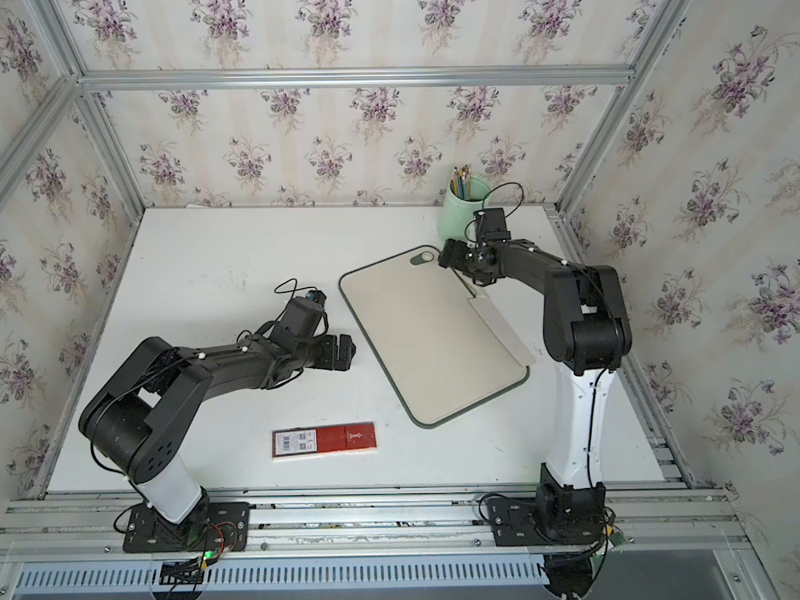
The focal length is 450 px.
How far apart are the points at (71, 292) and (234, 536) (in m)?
0.604
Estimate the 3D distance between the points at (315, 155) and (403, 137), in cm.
23.1
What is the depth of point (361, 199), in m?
1.257
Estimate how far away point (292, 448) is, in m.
0.817
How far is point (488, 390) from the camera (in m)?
0.896
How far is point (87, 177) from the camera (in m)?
1.040
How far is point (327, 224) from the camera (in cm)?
122.9
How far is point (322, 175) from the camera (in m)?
1.199
